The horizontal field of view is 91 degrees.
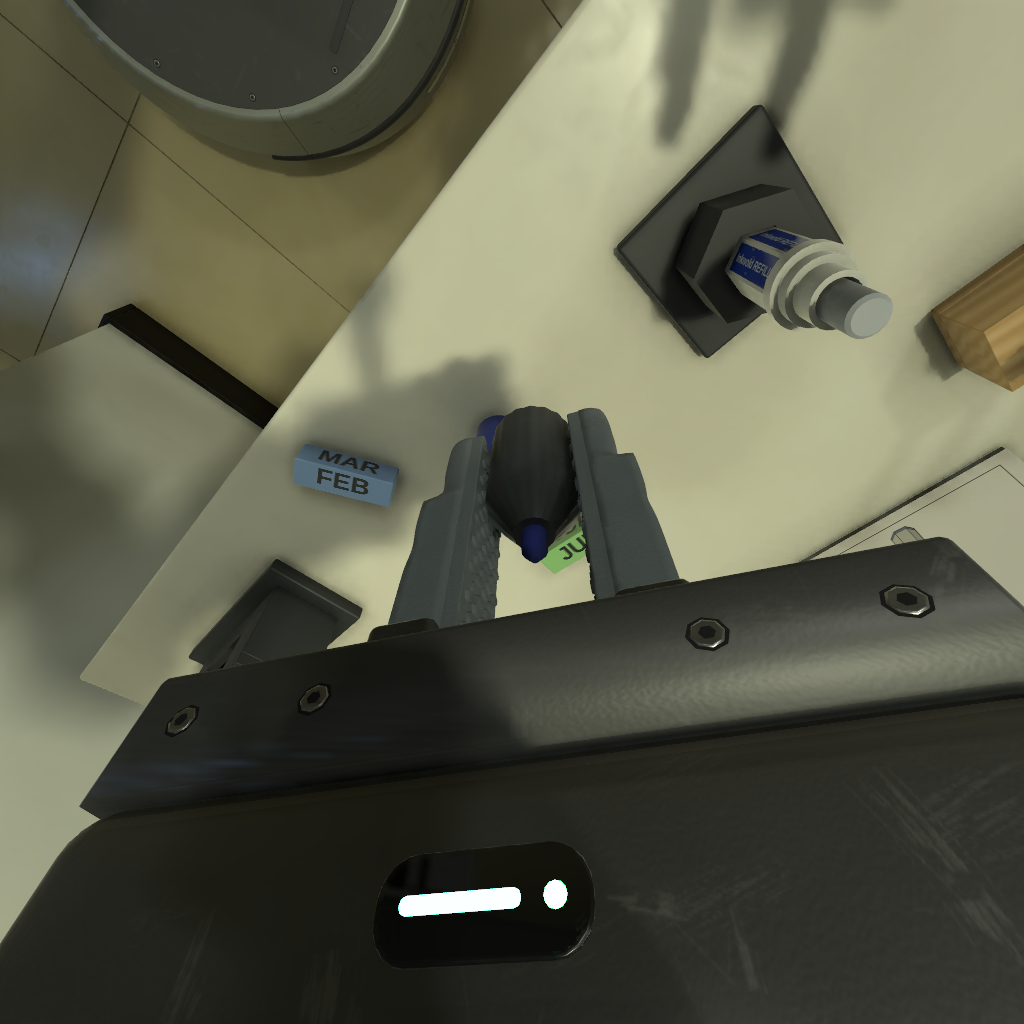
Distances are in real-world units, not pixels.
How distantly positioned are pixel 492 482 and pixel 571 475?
0.064 feet

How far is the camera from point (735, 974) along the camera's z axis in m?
0.035

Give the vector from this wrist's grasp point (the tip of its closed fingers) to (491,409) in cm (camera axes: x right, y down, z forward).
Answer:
(-1.9, -4.6, 16.1)

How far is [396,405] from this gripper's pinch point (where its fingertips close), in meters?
0.184

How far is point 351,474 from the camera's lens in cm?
31.8

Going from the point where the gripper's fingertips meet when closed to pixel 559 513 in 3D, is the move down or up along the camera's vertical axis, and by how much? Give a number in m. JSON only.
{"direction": "down", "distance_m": 0.018}

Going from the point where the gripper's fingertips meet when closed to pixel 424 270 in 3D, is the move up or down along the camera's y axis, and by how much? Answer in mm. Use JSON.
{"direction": "up", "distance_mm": 110}

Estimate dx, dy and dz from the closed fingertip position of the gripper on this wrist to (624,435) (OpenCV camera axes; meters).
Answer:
(0.066, -0.031, 0.171)

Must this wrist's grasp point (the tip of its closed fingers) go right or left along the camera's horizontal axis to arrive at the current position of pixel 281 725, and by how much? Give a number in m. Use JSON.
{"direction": "left", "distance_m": 0.036}

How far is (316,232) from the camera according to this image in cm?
94.5

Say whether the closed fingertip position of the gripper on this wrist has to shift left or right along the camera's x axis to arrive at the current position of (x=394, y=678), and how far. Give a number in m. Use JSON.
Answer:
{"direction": "left", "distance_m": 0.022}

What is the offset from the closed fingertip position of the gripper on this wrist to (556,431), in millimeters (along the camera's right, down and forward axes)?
(6, -4, -13)

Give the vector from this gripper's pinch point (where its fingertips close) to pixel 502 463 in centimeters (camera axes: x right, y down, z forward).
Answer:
(-0.9, 0.6, -2.5)

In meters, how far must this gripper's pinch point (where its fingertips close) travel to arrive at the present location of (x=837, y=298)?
0.108

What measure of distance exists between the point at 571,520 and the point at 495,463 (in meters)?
0.025

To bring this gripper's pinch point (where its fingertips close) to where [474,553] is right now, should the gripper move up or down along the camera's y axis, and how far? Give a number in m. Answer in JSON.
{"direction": "down", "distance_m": 0.027}

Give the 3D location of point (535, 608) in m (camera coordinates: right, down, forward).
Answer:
(0.019, 0.080, 0.416)

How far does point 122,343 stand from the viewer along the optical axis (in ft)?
3.150

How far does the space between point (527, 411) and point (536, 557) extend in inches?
2.07

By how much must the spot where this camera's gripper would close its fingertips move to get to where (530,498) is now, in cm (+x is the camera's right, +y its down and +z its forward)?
(-0.2, 1.5, -3.5)
